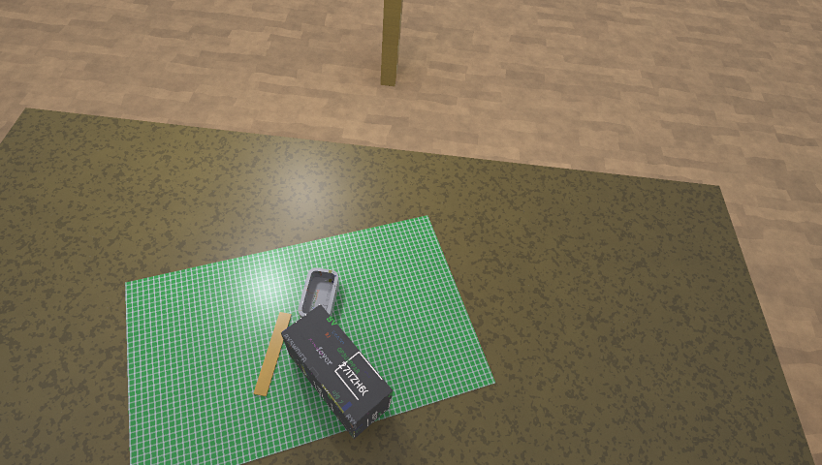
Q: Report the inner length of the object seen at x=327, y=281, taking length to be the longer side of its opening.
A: About 0.076 m
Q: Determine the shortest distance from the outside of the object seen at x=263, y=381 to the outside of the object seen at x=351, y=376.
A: About 0.016 m
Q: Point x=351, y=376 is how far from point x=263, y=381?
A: About 0.164 m
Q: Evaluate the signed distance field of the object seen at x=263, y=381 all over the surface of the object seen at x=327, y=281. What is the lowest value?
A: About 0.013 m
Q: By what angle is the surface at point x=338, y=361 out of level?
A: About 0 deg
